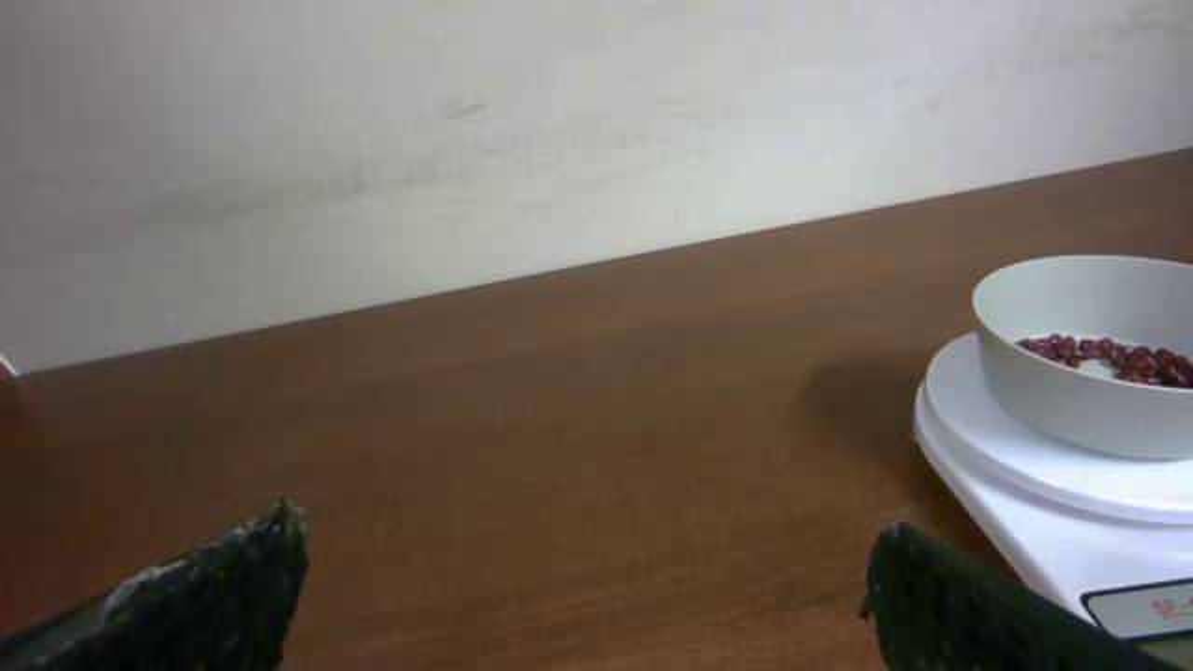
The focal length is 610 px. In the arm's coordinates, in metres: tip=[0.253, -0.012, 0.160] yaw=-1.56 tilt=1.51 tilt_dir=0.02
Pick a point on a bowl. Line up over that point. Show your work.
Bowl: at (1083, 297)
Spot straight below the gripper: below the image
Gap right in the image ≈ 0.242 m
Gap up in the image ≈ 0.220 m
Image right, in the arm's axes = (cos(yaw), sin(yaw)) = (cos(-1.56), sin(-1.56)) = (0.011, -1.000)
Image up, in the arm's axes = (-sin(yaw), cos(yaw)) = (1.000, 0.011)
Move = gap right * image right + gap up * image up = 0.242 * (0.011, -1.000) + 0.220 * (1.000, 0.011) = (0.223, -0.240) m
Goal = tip + move = (0.253, -0.012) + (0.223, -0.240) = (0.476, -0.252) m
Distance to move = sqrt(0.223^2 + (-0.240)^2) = 0.328 m
Lined up before moving (within 0.02 m)? 0.328 >= 0.02, so no
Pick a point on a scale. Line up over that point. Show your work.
Scale: at (1083, 511)
Spot straight below the gripper: below the image
Gap right in the image ≈ 0.184 m
Gap up in the image ≈ 0.120 m
Image right, in the arm's axes = (cos(yaw), sin(yaw)) = (cos(-1.56), sin(-1.56)) = (0.011, -1.000)
Image up, in the arm's axes = (-sin(yaw), cos(yaw)) = (1.000, 0.011)
Move = gap right * image right + gap up * image up = 0.184 * (0.011, -1.000) + 0.120 * (1.000, 0.011) = (0.122, -0.183) m
Goal = tip + move = (0.253, -0.012) + (0.122, -0.183) = (0.375, -0.195) m
Distance to move = sqrt(0.122^2 + (-0.183)^2) = 0.220 m
Lined up before moving (within 0.02 m)? 0.220 >= 0.02, so no
